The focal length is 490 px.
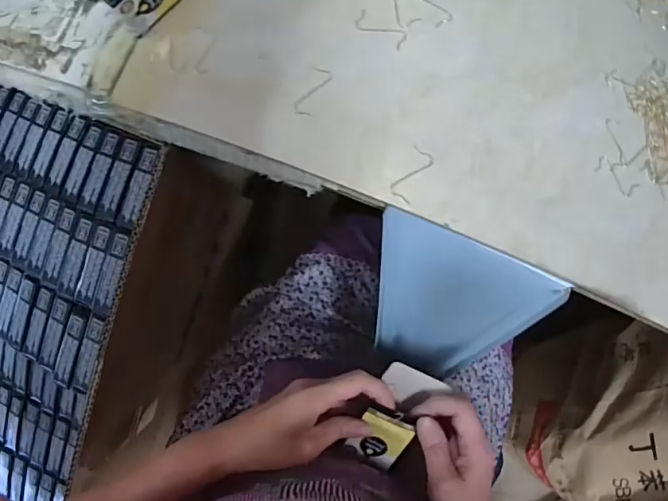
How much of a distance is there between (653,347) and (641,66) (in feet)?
1.45

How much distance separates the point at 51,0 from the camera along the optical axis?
324 mm

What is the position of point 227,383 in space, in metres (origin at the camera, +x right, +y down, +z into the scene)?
(-0.103, 0.130, 0.458)

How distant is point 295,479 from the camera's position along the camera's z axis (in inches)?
13.82

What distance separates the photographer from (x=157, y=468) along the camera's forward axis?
12.59 inches

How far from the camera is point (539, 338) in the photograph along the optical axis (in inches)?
36.90

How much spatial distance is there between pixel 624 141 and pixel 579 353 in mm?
567

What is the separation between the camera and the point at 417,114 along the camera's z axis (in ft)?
1.06

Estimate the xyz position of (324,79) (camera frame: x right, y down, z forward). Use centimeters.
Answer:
(-0.6, -11.8, 32.3)

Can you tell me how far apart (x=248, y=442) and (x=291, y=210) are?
0.72 meters

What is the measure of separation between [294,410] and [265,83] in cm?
23.6

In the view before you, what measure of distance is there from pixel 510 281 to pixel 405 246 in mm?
80

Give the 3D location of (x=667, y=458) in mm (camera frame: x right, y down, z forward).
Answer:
(460, 281, 510)

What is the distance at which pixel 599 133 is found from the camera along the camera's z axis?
0.32 metres

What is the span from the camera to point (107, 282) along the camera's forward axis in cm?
36.5

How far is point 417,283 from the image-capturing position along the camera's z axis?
355 millimetres

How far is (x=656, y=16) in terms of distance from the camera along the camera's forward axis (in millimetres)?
321
